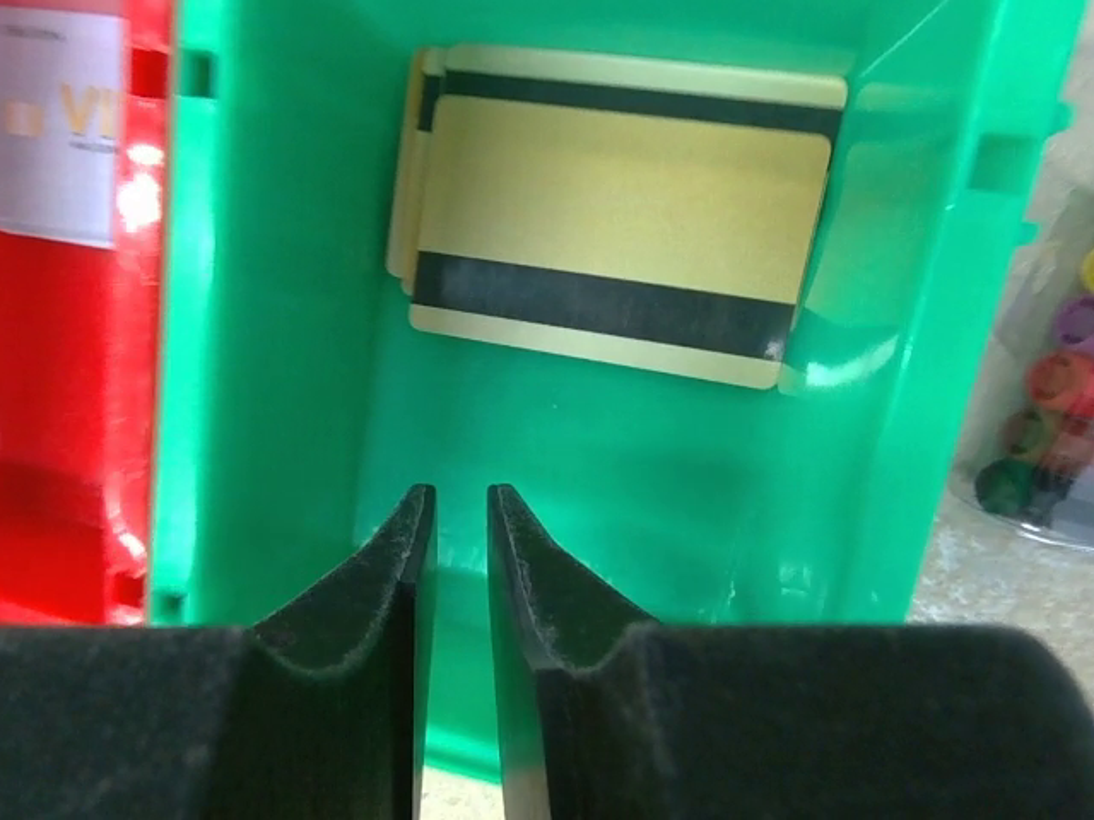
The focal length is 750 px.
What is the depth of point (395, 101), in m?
0.168
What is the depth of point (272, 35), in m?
0.118
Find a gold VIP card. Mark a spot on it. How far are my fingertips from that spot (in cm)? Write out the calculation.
Where the fingertips would meet: pixel (460, 498), depth ≈ 15.0 cm
Gold VIP card: pixel (617, 192), depth ≈ 16.5 cm
Ahead = object depth − fingertip depth = 16.5 − 15.0 = 1.5 cm
Right of the fingertips ≈ 3.5 cm
Down from the fingertips ≈ -6.7 cm
Straight-line distance = √(ahead² + right² + down²) = √(1.5² + 3.5² + (-6.7)²) = 7.7 cm
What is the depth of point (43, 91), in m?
0.193
